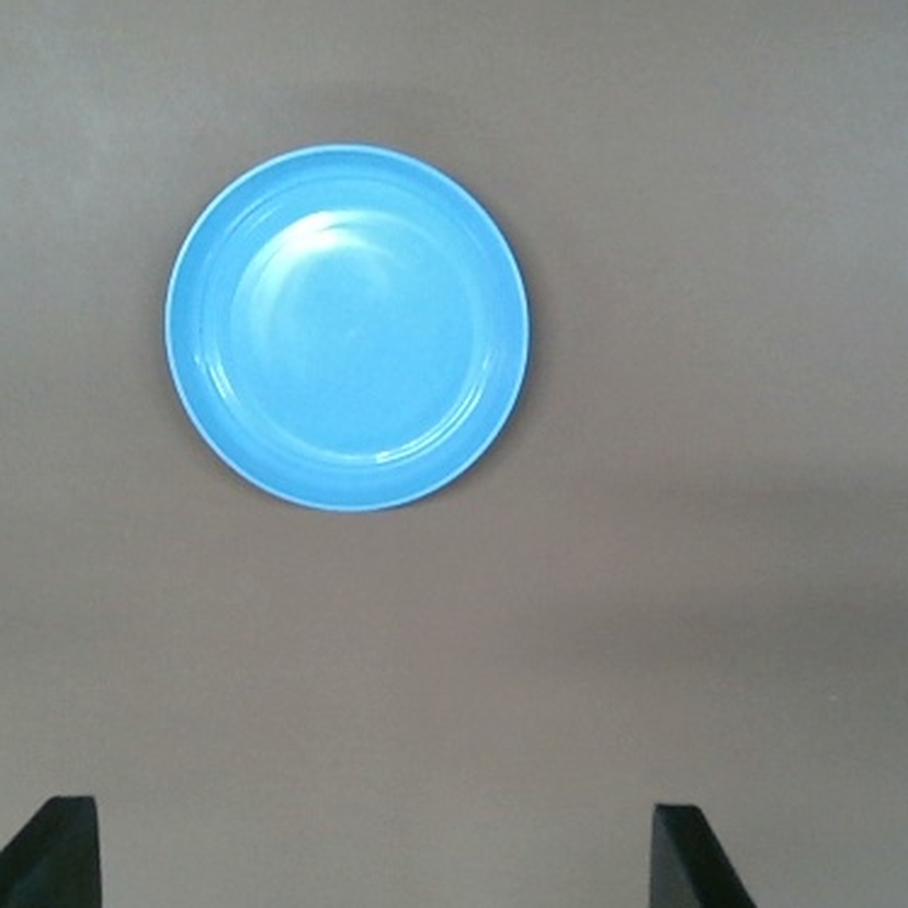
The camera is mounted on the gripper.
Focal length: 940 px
left or right of the gripper, the plate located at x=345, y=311?

left

Ignoring left-right and up-down, how far ahead of the fingers along the gripper's axis is the plate?

about 0.385 metres

Estimate the vertical offset, in the end effector's frame, from the end-effector axis to the plate.

0.111 metres up

